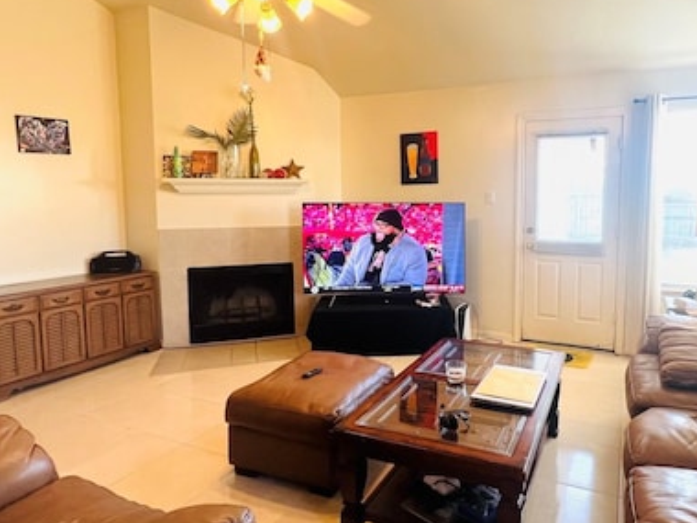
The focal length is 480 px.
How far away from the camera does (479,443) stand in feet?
5.48

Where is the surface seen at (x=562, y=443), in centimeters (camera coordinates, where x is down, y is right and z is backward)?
(98, 117, -246)

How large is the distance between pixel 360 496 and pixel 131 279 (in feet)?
9.49

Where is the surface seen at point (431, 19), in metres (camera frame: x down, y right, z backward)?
(-1.82, 0.64, -3.43)

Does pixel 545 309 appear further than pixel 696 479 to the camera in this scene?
Yes

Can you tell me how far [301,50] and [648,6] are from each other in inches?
112

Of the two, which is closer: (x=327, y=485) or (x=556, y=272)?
(x=327, y=485)

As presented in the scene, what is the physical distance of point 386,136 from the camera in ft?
15.2

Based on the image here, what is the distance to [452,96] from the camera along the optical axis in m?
4.19

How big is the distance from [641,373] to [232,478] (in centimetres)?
201

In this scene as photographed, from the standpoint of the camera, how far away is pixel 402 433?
5.83 feet

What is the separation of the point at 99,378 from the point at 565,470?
126 inches

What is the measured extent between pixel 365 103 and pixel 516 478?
155 inches

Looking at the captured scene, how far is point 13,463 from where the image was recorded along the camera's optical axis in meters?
1.66

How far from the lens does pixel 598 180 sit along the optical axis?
3.59 metres

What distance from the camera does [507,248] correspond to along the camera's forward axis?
4093 millimetres

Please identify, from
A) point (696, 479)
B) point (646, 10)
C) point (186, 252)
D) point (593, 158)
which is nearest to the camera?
point (696, 479)

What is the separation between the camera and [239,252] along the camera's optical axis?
14.5 ft

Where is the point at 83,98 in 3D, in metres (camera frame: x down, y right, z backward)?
(-1.28, -1.97, -4.09)

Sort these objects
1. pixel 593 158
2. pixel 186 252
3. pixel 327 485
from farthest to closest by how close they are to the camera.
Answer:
pixel 186 252, pixel 593 158, pixel 327 485

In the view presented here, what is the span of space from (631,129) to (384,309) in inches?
96.4

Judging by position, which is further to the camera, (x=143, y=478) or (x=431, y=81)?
(x=431, y=81)

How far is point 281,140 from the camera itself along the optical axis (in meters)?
4.51
